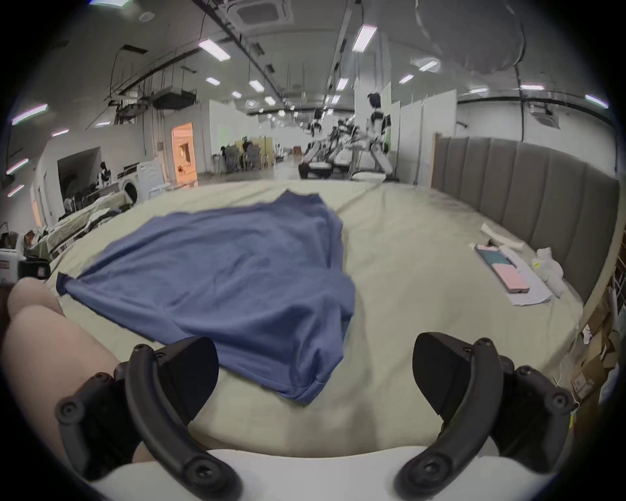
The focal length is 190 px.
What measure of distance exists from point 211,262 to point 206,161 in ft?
26.235

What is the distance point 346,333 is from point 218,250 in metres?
0.264

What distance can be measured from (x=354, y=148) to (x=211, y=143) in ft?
18.759

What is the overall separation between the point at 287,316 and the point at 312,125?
4.161 metres

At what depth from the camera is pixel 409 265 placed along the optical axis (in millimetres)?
287

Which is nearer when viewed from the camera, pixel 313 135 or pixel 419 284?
pixel 419 284

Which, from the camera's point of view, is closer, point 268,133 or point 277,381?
point 277,381

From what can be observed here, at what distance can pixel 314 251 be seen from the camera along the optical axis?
11.67 inches

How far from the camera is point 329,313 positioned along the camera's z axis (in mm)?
157

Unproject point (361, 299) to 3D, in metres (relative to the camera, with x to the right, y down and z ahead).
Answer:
(0.062, 0.061, 0.225)

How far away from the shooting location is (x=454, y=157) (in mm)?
732

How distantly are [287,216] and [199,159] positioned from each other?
812.1 cm

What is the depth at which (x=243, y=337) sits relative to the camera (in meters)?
0.153

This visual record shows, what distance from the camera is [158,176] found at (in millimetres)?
2132

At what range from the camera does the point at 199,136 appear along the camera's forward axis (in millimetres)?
5569

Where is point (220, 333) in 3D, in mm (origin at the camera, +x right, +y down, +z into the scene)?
(-90, 80, 154)

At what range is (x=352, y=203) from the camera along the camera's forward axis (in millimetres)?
594

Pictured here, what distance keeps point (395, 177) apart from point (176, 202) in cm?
265.1

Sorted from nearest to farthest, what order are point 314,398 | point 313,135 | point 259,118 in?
point 314,398
point 313,135
point 259,118

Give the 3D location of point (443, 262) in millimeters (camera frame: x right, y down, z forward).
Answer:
(246, 21, 293)

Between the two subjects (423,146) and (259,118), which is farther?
(259,118)

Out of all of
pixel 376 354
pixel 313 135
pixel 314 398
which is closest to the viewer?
pixel 314 398

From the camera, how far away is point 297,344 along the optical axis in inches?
5.82
